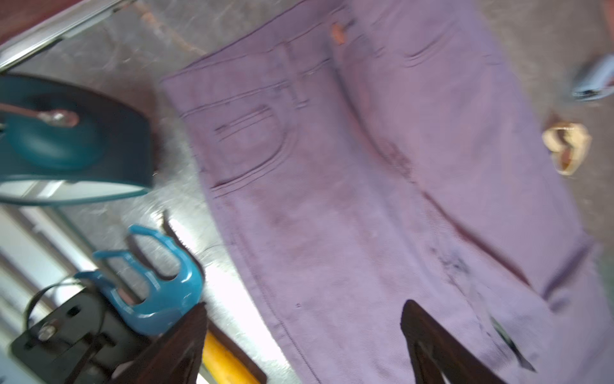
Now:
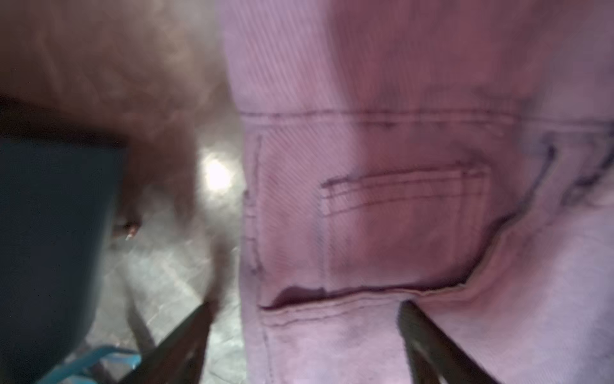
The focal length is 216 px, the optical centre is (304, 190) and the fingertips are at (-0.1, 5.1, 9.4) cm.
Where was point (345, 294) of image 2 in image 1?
[243, 174]
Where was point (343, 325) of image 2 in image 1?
[250, 190]
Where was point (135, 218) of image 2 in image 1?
[156, 168]
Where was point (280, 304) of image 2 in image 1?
[218, 185]
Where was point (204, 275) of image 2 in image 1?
[191, 185]
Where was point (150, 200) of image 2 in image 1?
[160, 157]
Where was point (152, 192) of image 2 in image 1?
[159, 153]
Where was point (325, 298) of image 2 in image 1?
[236, 178]
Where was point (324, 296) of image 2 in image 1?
[235, 177]
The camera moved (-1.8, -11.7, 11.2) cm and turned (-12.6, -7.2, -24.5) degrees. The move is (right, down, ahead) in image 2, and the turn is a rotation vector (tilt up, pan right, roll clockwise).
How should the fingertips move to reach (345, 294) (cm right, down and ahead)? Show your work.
Same point in image 1: (243, 174)
Lens distortion: small
Without the rotation = (243, 174) rotated by (12.6, 7.2, 24.5) degrees = (291, 108)
Disparity in y = 108 - 294 = -186 px
Pixels from centre = 108 - 190 = -82 px
Depth = (focal length · move down - pixels from centre · move ahead) / disparity = (216 · (-11.7) - (-82) · 11.2) / (-186) = (-2527.2 - (-918.4)) / (-186) = -1608.8 / (-186) = 8.6 cm
Right of the camera ≈ 1.6 cm
Down from the camera ≈ 3.9 cm
From the fingertips = (right, down, depth) - fingertips = (1.6, 3.9, 8.6) - (-0.1, 5.1, 9.4) = (1.7, -1.2, -0.8) cm
If I closed now, would that point be between the fingertips? maybe
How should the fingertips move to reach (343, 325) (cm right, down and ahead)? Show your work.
Same point in image 1: (250, 190)
Lens distortion: small
Without the rotation = (250, 190) rotated by (12.6, 7.2, 24.5) degrees = (291, 126)
Disparity in y = 126 - 325 = -199 px
Pixels from centre = 126 - 190 = -64 px
Depth = (focal length · move down - pixels from centre · move ahead) / disparity = (216 · (-11.7) - (-64) · 11.2) / (-199) = (-2527.2 - (-716.8)) / (-199) = -1810.4 / (-199) = 9.1 cm
Right of the camera ≈ 1.6 cm
Down from the camera ≈ 5.3 cm
From the fingertips = (right, down, depth) - fingertips = (1.6, 5.3, 9.1) - (-0.1, 5.1, 9.4) = (1.7, 0.2, -0.3) cm
If I closed now, would that point be between the fingertips? yes
